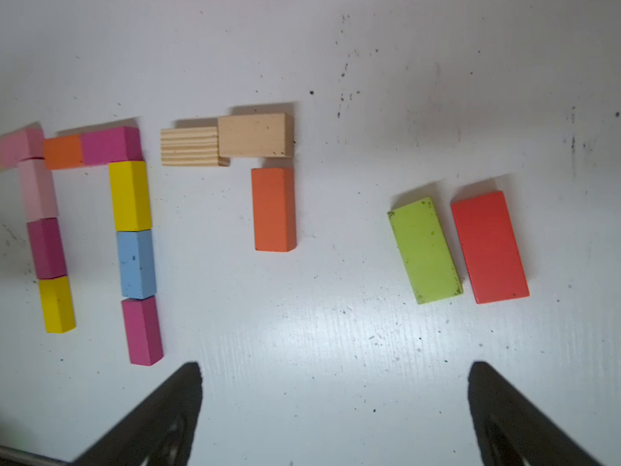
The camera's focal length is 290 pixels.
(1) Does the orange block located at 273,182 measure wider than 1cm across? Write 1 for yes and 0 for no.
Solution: 1
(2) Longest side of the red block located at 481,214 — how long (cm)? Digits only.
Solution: 6.1
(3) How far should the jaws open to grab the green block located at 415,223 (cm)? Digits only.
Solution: 2.9
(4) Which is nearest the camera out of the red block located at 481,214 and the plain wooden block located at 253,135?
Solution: red block
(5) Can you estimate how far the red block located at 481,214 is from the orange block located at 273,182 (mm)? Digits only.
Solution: 143
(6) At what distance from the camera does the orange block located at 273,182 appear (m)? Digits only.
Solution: 0.220
